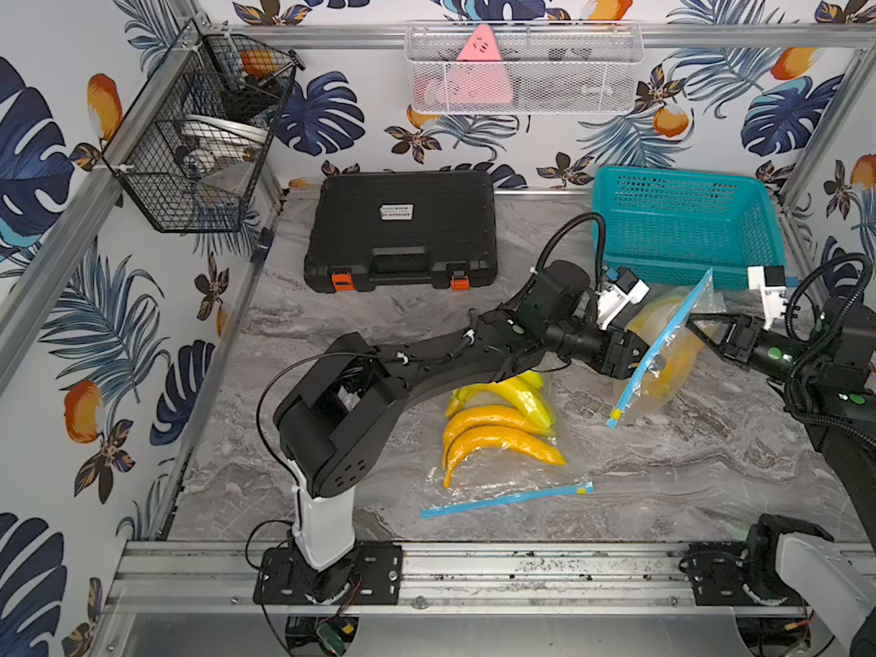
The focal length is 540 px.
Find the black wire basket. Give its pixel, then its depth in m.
(188, 159), 0.858 m
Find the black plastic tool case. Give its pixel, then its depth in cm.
(370, 220), 110.1 cm
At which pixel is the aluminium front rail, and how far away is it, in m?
(438, 575), 0.770 m
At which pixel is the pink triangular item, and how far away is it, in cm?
(479, 70), 93.9 cm
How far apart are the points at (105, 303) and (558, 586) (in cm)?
74.4
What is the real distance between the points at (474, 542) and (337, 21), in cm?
88.4
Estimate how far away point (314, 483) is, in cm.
48.5
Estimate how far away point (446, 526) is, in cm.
80.6
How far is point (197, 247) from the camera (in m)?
0.981
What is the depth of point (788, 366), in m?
0.677
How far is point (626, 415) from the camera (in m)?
0.693
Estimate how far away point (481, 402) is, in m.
0.900
